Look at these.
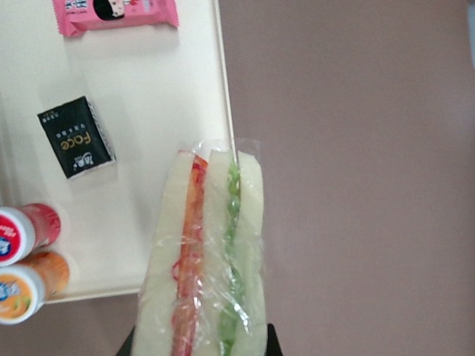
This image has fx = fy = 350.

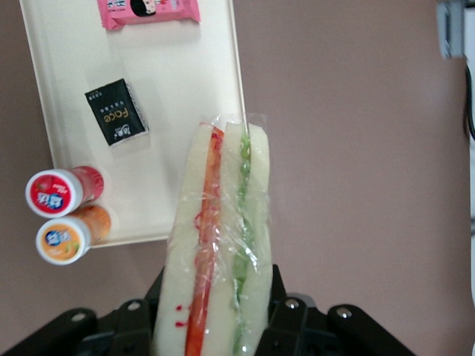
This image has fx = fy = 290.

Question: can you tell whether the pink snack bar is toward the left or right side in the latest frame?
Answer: left

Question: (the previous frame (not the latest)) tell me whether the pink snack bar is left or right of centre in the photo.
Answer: left

